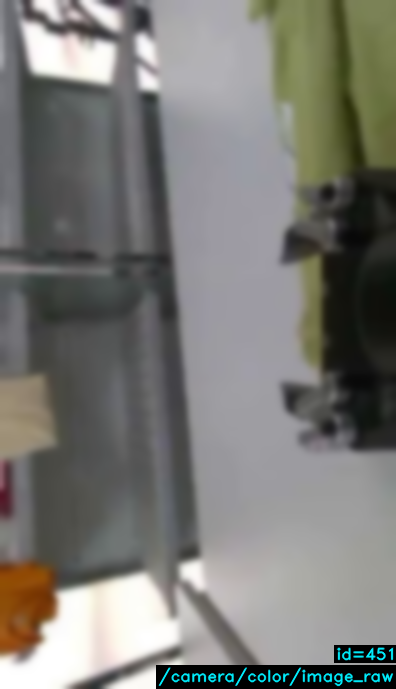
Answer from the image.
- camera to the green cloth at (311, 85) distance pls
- About 24 centimetres
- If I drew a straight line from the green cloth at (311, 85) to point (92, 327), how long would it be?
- About 123 centimetres
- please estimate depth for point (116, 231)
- About 144 centimetres
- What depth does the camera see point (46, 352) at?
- About 128 centimetres
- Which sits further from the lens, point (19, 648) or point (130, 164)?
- Point (130, 164)
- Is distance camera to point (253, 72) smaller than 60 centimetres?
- Yes
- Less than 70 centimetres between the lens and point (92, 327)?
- No
